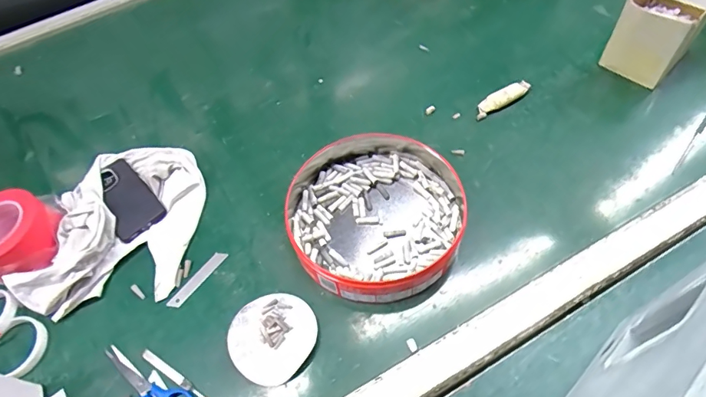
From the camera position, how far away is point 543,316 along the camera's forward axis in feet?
1.798

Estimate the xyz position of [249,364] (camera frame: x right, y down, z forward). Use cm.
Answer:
(-13.1, 20.9, 55.4)

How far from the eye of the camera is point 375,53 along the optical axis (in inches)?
33.03

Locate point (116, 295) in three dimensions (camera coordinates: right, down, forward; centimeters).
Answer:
(-33.5, 13.8, 62.2)

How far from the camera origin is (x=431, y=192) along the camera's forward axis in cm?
66.1

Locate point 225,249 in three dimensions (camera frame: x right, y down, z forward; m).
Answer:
(-0.188, 0.075, 0.645)

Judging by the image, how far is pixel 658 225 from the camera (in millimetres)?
594

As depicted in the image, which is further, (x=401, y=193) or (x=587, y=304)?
(x=401, y=193)

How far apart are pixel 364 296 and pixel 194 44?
83.1 centimetres

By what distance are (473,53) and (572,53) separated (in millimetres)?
175

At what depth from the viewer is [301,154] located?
0.733 meters

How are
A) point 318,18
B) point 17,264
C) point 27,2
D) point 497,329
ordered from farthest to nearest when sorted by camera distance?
point 27,2
point 318,18
point 17,264
point 497,329

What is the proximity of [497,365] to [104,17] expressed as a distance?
1.045 meters

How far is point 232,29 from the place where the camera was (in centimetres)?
110.2

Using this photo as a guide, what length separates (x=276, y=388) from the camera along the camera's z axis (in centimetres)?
54.2

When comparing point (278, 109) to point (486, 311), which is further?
point (278, 109)

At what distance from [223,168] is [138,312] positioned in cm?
25.6

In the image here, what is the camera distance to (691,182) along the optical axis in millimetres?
623

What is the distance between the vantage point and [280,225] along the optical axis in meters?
0.663

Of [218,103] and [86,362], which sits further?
[218,103]

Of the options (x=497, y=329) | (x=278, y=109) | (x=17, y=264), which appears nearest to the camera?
(x=497, y=329)

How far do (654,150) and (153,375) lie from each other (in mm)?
771

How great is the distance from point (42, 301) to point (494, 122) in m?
0.726
